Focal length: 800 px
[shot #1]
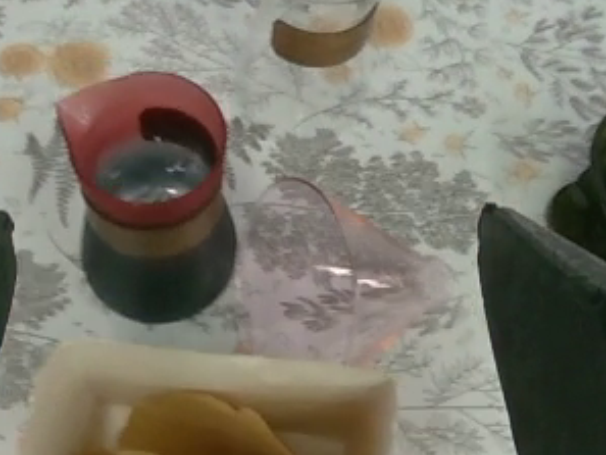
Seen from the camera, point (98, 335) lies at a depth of 44.8 centimetres.
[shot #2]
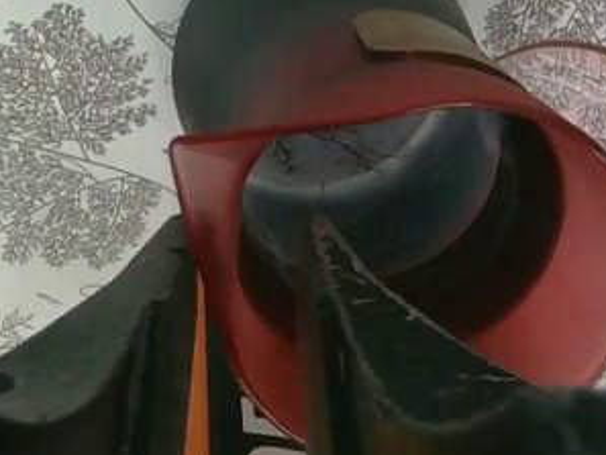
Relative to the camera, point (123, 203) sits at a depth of 26.3 centimetres.
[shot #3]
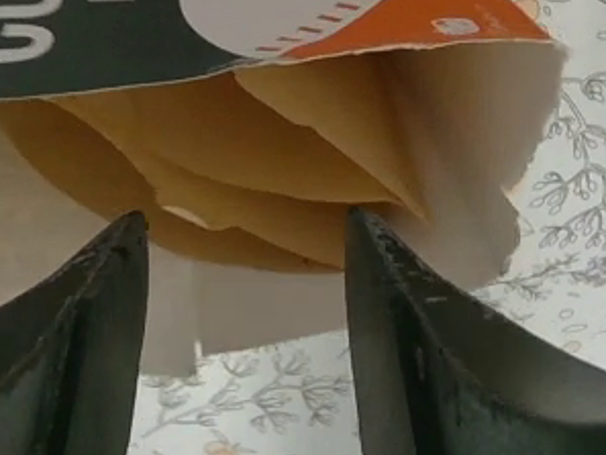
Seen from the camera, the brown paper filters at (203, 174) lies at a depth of 18.0 centimetres.
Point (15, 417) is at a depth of 6.6 centimetres.
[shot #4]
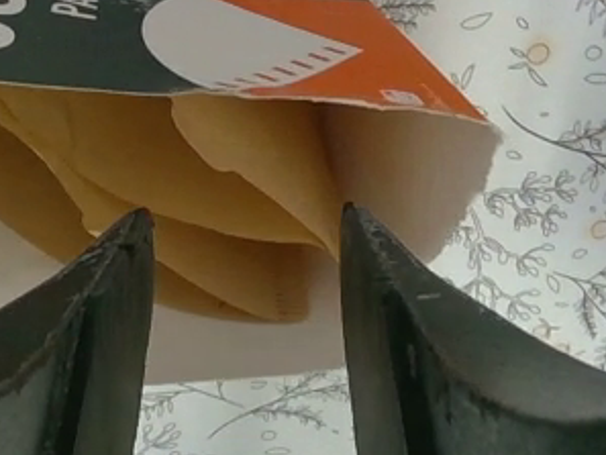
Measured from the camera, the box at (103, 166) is 17.9 centimetres away.
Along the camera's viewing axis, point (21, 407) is 6.8 centimetres out.
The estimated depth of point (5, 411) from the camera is 6.4 centimetres.
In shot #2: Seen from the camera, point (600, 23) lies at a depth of 25.5 centimetres.
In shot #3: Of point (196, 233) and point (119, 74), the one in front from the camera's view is point (119, 74).
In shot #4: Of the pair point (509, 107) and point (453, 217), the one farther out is point (509, 107).
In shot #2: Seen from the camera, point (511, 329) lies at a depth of 15.7 centimetres.
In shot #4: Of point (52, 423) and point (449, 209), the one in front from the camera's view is point (52, 423).
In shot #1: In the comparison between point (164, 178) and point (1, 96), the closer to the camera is point (164, 178).
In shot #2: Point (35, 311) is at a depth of 27.9 centimetres.
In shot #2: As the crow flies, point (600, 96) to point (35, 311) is 20.6 centimetres.
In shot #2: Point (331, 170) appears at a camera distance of 26.1 centimetres.
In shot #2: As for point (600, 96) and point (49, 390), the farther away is point (600, 96).
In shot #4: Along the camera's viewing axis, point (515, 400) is 6.8 centimetres out.
